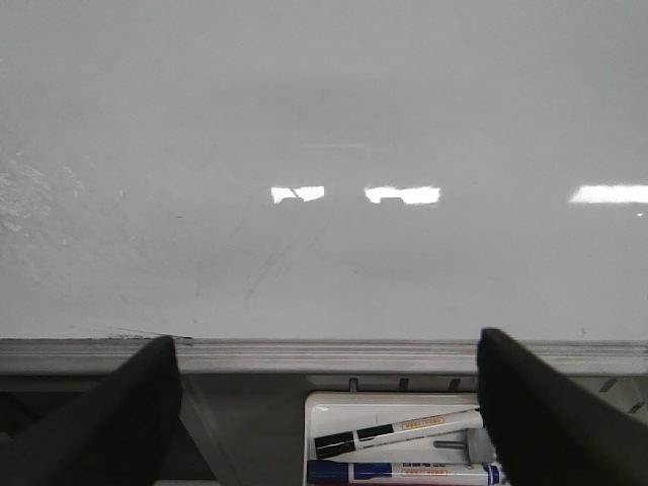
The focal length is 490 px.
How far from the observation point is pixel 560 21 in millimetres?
243

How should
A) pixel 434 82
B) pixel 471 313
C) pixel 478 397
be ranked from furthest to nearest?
1. pixel 471 313
2. pixel 434 82
3. pixel 478 397

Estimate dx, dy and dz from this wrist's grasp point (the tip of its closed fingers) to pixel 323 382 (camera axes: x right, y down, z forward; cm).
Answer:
(-0.4, 8.6, 27.5)

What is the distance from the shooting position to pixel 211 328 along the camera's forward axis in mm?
277

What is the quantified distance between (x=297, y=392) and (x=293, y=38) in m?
0.276

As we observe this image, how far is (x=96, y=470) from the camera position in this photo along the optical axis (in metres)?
0.074

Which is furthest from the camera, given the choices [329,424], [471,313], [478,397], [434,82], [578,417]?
[329,424]

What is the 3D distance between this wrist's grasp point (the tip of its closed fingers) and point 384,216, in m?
0.154

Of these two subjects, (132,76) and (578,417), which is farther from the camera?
(132,76)

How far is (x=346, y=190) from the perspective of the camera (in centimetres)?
26.2

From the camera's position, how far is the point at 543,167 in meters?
0.256

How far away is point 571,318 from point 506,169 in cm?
8.9

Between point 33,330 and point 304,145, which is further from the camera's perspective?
point 33,330

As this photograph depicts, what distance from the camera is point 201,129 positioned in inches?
10.19

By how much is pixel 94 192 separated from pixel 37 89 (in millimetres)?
59

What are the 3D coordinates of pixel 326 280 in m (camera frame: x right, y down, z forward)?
(-0.001, 0.027, 0.270)

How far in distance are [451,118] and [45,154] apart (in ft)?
0.700

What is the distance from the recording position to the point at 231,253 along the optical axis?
0.270m

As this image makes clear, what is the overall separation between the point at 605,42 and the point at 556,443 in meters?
0.232

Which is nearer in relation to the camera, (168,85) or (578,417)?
(578,417)

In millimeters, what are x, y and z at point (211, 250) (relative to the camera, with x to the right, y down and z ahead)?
(-64, 10, 270)

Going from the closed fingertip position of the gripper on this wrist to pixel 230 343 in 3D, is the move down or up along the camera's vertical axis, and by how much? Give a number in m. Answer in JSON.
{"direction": "down", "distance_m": 0.030}

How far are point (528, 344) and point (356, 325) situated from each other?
0.093 meters

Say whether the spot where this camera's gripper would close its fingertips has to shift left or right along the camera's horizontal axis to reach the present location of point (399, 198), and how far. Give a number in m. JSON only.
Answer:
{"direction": "right", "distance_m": 0.037}

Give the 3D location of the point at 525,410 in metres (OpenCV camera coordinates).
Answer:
(0.035, 0.031, 0.088)

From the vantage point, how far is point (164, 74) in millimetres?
255

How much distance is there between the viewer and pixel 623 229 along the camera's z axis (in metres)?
0.260
